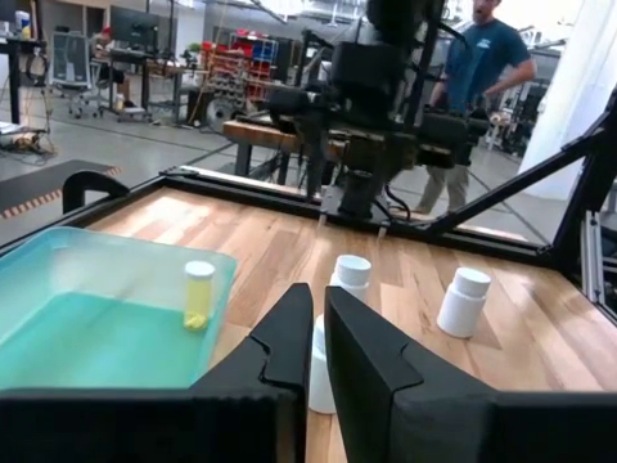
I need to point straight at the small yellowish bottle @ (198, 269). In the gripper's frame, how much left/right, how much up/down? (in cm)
Left by 8.9 cm / down by 10.4 cm
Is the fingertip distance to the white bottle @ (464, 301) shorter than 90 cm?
Yes
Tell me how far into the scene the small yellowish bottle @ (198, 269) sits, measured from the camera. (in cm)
38.2 cm
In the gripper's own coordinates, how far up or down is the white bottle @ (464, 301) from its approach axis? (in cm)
Down by 16.7 cm
